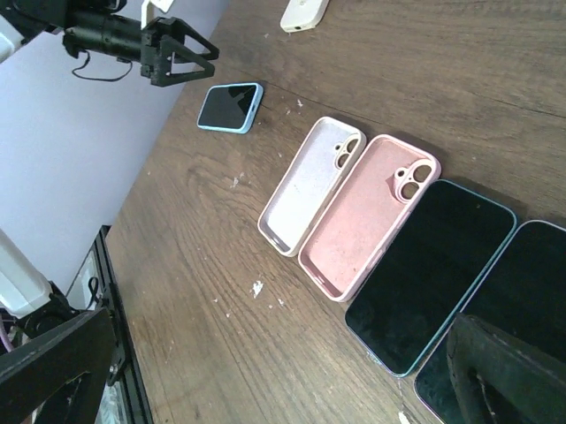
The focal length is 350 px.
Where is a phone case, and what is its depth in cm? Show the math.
Location: (332, 146)
Edge pixels: (271, 242), (346, 124)
Span in the image = √((346 − 271)² + (242 − 124)²) = 140 px
Actual span ≈ 15.3 cm
Depth = focal length × actual span / span in the image = 350 × 15.3 / 140 = 38.2 cm
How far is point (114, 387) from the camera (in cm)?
57.0
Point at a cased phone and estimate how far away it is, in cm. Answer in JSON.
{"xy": [303, 15], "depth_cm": 46.8}
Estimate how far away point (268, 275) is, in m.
0.392
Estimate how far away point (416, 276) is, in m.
0.265
